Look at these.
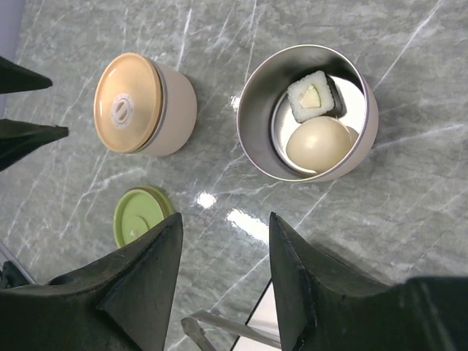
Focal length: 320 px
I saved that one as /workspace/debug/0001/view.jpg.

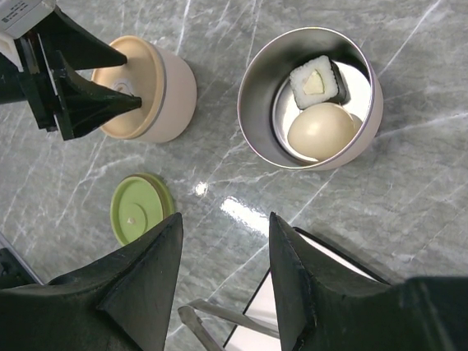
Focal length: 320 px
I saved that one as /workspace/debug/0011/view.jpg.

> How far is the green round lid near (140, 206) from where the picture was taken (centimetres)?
Approx. 43.8 cm.
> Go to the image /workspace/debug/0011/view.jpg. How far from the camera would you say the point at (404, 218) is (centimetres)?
Approx. 27.7 cm.
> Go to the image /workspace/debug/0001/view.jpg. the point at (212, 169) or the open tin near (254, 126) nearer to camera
The open tin near (254, 126).
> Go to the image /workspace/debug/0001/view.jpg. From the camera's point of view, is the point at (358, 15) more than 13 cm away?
Yes.
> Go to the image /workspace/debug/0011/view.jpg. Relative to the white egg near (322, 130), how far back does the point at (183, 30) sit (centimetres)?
Approx. 14.4 cm.
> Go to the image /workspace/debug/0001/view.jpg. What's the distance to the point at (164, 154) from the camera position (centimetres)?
Approx. 41.4 cm.
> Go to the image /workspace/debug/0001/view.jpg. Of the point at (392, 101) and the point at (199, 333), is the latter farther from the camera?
Yes.
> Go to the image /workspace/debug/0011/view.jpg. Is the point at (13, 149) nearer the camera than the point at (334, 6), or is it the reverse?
The point at (334, 6).
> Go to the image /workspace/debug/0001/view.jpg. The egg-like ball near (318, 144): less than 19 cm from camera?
No.
